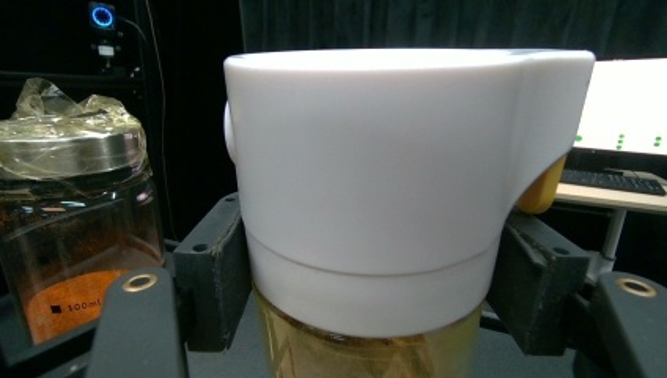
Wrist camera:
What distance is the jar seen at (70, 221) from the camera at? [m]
0.110

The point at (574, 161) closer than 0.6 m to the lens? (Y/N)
N

